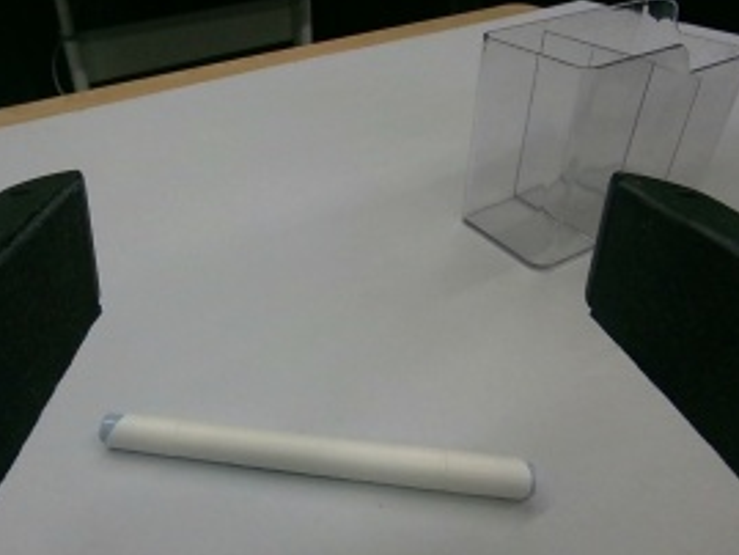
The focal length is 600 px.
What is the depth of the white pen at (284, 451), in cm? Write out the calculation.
Actual size ≈ 14.9 cm
Opposite edges: (100, 430), (531, 481)
Apparent size = √((531 - 100)² + (481 - 430)²) = 434 px
Depth = focal length · actual size / apparent size = 600 · 14.9 / 434 = 20.6 cm
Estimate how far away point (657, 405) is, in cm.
22.6
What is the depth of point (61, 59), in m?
1.787
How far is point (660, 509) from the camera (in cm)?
19.2
